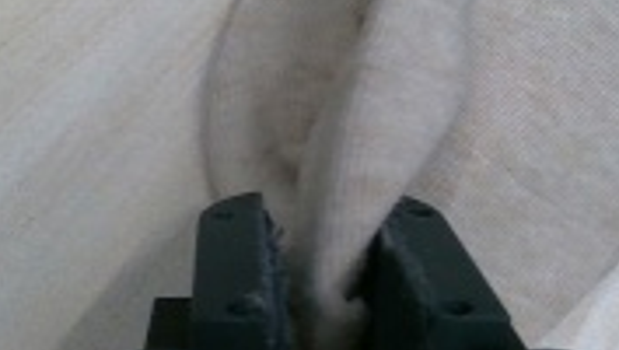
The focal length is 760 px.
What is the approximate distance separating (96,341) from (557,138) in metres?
0.085

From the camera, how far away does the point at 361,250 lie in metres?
0.093

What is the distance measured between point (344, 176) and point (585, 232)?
0.181 feet

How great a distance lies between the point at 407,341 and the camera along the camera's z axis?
0.079 m

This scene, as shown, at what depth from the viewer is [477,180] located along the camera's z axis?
117mm

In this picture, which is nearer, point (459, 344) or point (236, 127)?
point (459, 344)

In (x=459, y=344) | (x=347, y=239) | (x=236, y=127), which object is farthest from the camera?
(x=236, y=127)

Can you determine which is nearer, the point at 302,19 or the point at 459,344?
the point at 459,344

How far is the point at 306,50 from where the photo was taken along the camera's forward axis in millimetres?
128

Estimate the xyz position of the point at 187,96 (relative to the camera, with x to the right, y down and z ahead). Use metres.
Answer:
(-0.021, -0.013, 0.127)

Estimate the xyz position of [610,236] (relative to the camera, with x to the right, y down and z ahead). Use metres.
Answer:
(0.050, 0.011, 0.132)

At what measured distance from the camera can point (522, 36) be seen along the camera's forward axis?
0.460 feet

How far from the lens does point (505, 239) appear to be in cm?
12.2

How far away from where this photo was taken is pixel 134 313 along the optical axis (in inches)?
4.38

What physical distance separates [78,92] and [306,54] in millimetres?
38

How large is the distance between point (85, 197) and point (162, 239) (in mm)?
14

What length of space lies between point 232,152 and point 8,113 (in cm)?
3.7

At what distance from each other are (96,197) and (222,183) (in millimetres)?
20

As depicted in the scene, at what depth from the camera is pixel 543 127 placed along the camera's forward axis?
136 millimetres

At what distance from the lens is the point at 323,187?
0.317ft

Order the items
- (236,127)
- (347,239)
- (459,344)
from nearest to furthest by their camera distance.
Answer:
(459,344) < (347,239) < (236,127)

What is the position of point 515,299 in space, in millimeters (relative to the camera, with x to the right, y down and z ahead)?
(30, 18, 113)
